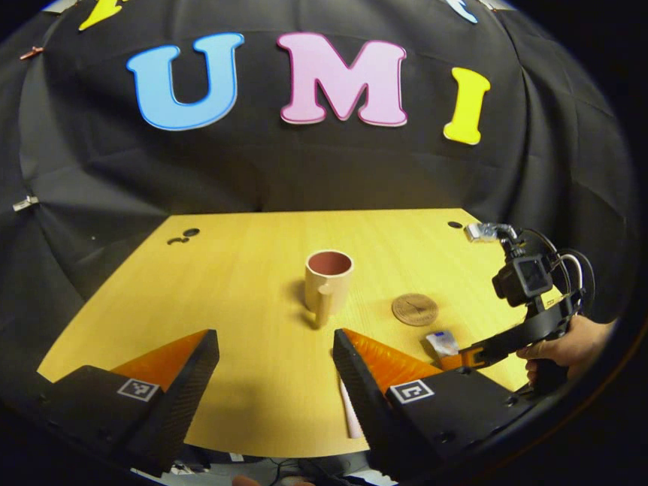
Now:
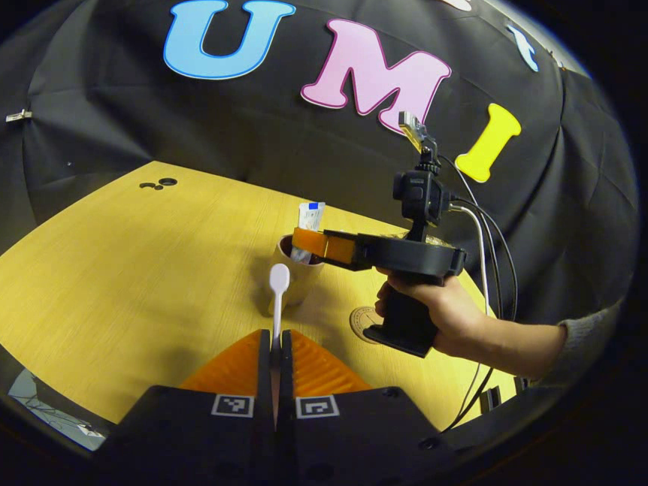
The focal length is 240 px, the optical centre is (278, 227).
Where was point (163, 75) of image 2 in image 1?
[149, 133]
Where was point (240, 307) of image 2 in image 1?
[291, 328]
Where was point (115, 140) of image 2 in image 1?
[127, 206]
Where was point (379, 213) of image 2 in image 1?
[393, 202]
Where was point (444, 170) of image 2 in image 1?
[438, 143]
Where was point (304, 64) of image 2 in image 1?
[274, 89]
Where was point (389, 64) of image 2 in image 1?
[348, 63]
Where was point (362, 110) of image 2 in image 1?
[342, 115]
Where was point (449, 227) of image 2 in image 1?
[465, 195]
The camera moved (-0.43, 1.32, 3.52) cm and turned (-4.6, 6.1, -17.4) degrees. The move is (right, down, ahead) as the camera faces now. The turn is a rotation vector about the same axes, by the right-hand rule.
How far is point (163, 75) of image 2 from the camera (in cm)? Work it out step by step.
Same point in image 1: (149, 133)
Lens distortion: too large to triangulate
Depth ~ 46.0 cm
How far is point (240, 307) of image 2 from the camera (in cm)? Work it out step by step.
Same point in image 1: (291, 328)
Lens distortion: too large to triangulate
Depth ~ 34.3 cm
